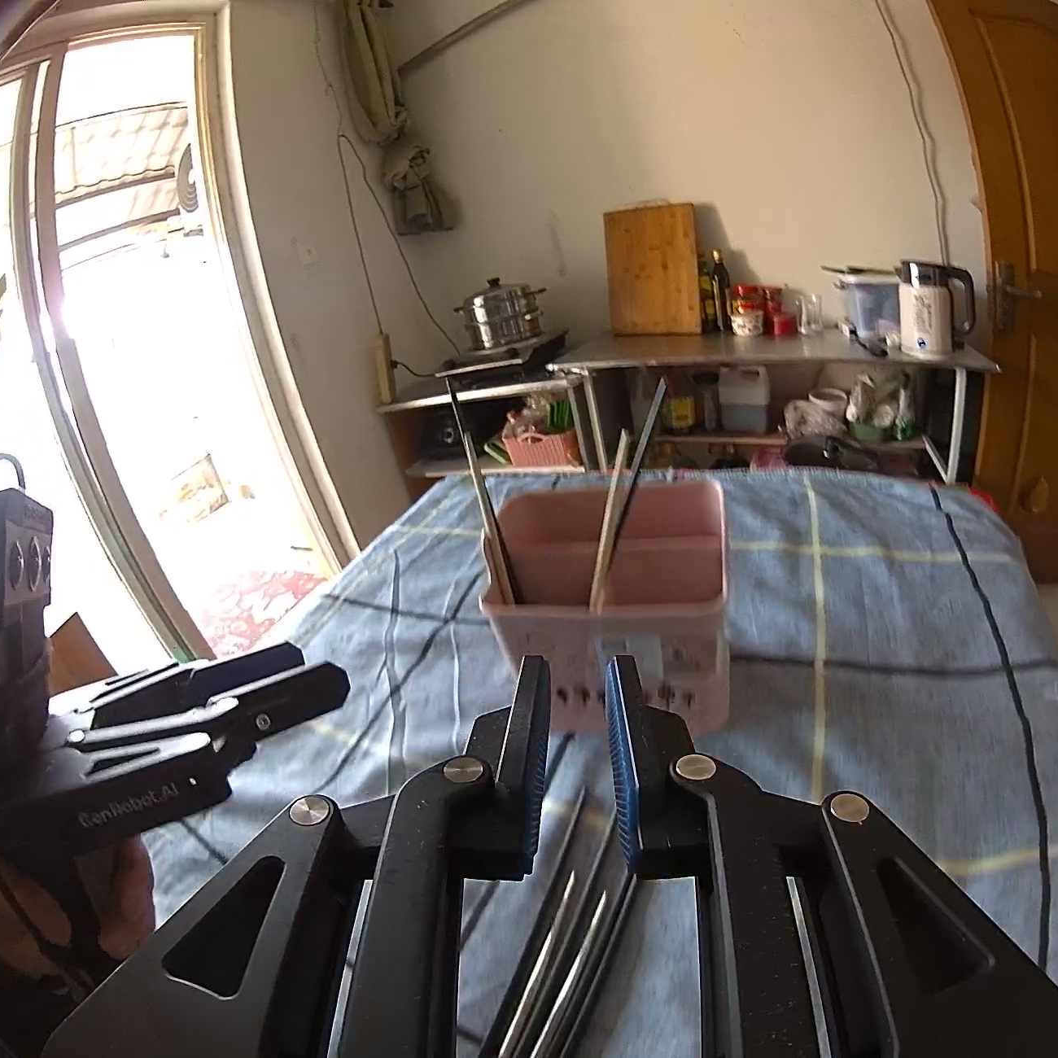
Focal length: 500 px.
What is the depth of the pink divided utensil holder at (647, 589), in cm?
29.3
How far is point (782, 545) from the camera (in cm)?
46.6
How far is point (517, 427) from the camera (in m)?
1.50
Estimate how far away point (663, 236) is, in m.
1.35
